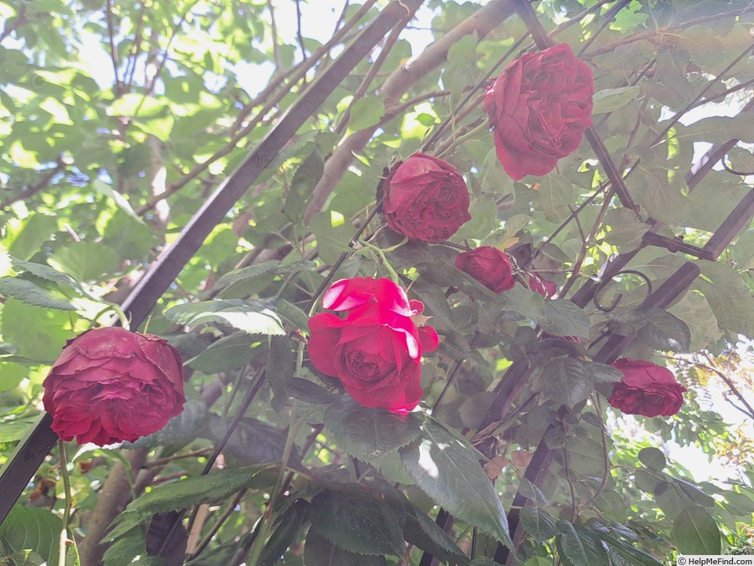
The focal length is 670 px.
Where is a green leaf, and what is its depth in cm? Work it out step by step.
Location: (190, 493)
Opposite edges: (116, 518), (262, 467)
Span in the image = sqrt((262 - 116)^2 + (518 - 467)^2) = 155 px
Real span ≈ 9.3 cm
Distance = focal length * real span / span in the image = 670 * 9.3 / 155 = 40.2 cm
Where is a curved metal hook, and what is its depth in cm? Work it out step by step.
Location: (619, 295)
Opposite edges: (594, 301), (649, 278)
Span in the image = sqrt((649 - 594)^2 + (301 - 278)^2) = 60 px
Real span ≈ 4.7 cm
Distance = focal length * real span / span in the image = 670 * 4.7 / 60 = 52.5 cm
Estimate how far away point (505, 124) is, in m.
0.420
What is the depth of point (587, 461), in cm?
52.3
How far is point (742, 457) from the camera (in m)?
0.670
